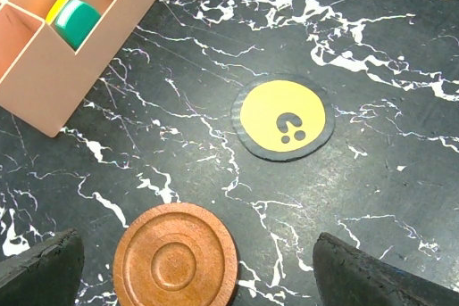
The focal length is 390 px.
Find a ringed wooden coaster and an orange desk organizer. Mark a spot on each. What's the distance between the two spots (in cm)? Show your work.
Ringed wooden coaster: pixel (174, 264), depth ≈ 32.4 cm
Orange desk organizer: pixel (19, 63), depth ≈ 33.5 cm
Gap across the image ≈ 22.1 cm
Depth gap = 33.5 - 32.4 = 1.1 cm
Straight-line distance = √(gap across the image² + depth gap²) = √(22.1² + 1.1²) = 22.1 cm
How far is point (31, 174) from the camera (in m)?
0.404
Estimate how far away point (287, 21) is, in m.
0.365
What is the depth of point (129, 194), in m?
0.362
